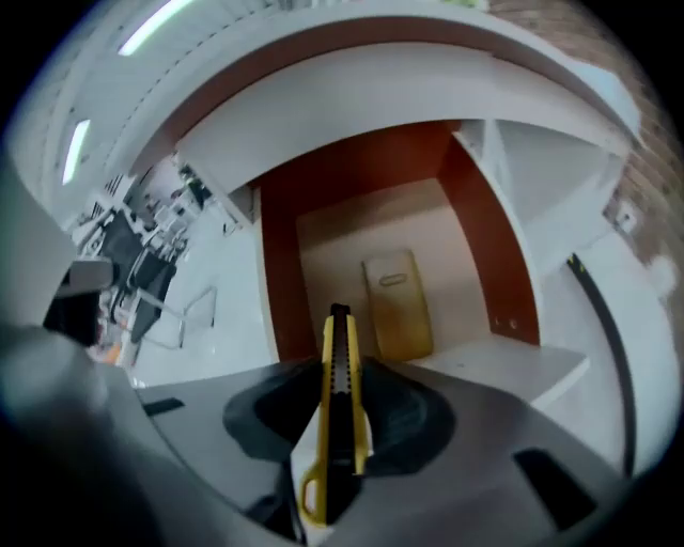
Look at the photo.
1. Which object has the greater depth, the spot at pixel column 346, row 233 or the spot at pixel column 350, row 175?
the spot at pixel column 346, row 233
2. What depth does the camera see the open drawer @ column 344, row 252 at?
about 10.4 in
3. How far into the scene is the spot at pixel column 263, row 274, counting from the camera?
about 7.3 in
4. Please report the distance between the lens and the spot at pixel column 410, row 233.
about 9.7 in
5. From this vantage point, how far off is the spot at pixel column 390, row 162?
about 8.4 in
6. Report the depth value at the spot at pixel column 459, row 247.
about 8.9 in
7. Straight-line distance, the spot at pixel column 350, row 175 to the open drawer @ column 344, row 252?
about 4.9 in
